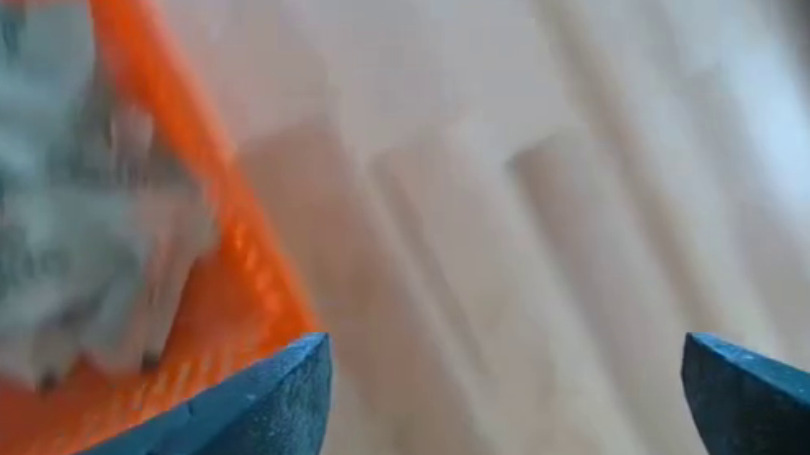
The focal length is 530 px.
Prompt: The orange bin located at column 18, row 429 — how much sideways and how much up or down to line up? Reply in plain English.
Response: Move 14.8 cm to the left and 4.9 cm down.

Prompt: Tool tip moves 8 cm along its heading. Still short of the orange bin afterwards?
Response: No.

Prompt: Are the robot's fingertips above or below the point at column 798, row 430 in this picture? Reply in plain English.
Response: In the picture, the robot's fingertips are above the point at column 798, row 430.

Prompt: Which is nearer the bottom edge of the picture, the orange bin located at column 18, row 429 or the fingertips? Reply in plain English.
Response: The orange bin located at column 18, row 429 is closer to the bottom edge than the fingertips.

